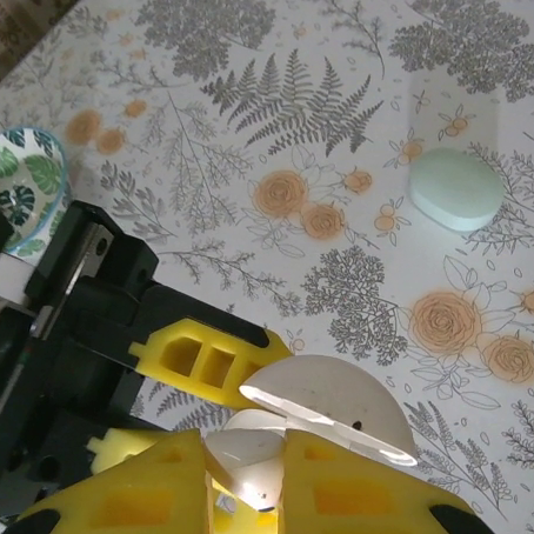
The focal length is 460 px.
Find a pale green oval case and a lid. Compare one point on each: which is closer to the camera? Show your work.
Pale green oval case: at (455, 188), depth ≈ 28.3 cm
Lid: at (328, 406), depth ≈ 11.1 cm
Compare the depths: 11.1 < 28.3
Answer: lid
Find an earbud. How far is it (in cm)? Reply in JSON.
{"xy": [264, 471], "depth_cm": 8.1}
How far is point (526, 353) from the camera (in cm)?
26.4
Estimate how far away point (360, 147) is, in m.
0.34
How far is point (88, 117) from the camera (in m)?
0.44
